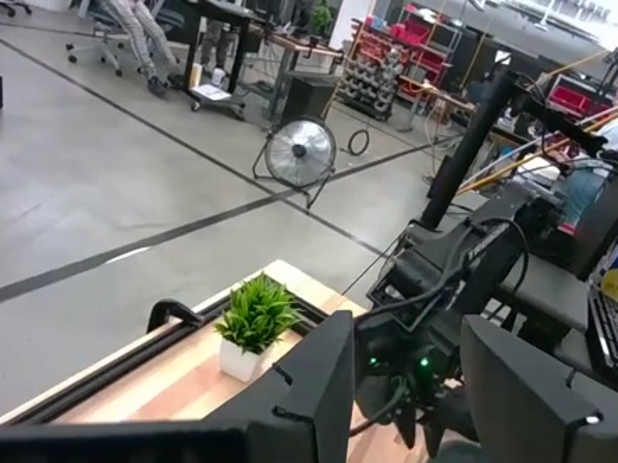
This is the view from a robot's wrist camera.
[request] Does the small plant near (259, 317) need to move down or up in the image so that it reaches the round metal floor fan?
[reply] up
[request] For grasp planning: is the width of the small plant more than 20cm?
[reply] no
[request] In comparison to the round metal floor fan, how is the small plant placed relative to the camera: farther or closer?
[reply] closer
